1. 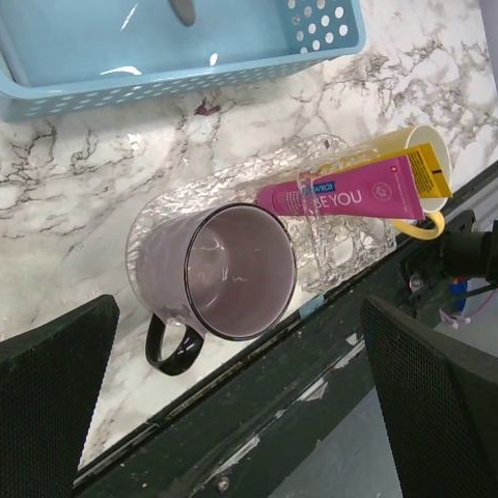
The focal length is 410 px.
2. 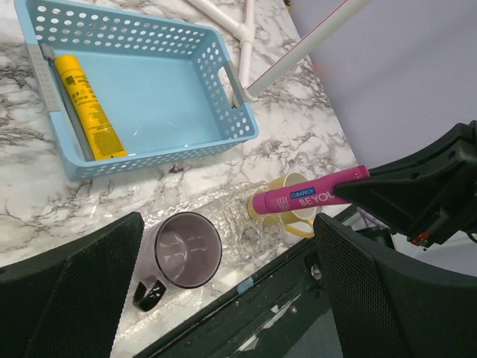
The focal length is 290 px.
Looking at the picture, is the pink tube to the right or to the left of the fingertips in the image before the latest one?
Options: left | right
right
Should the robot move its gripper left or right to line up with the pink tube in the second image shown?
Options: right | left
right
